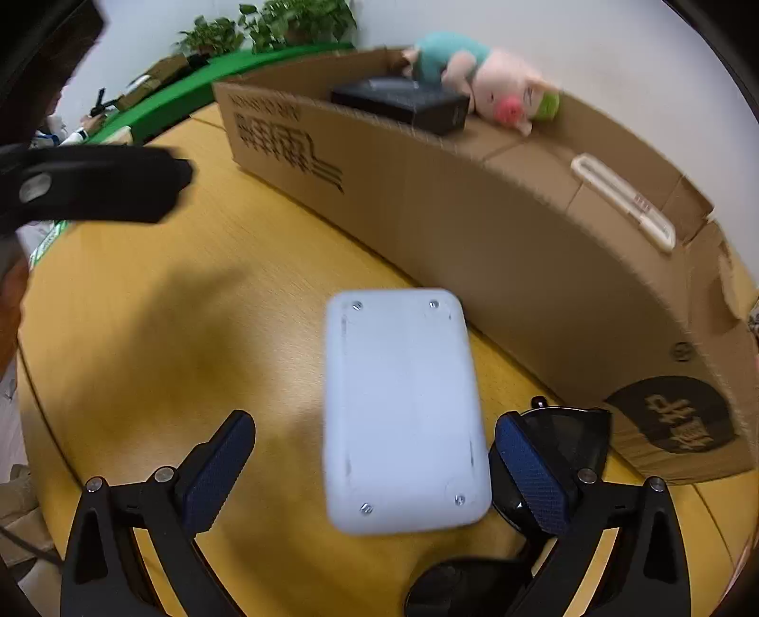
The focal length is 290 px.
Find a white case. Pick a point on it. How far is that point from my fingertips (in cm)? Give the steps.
Where the fingertips would meet: pixel (377, 408), depth ≈ 12.9 cm
White case: pixel (404, 438), depth ≈ 11.6 cm
Ahead = object depth - fingertip depth = 11.6 - 12.9 = -1.3 cm
Right of the fingertips ≈ 1.1 cm
Down from the fingertips ≈ 1.0 cm
Total distance = √(ahead² + right² + down²) = √((-1.3)² + 1.1² + 1.0²) = 2.0 cm
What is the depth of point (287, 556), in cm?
11.0
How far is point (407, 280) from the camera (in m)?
0.19
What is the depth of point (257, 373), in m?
0.16
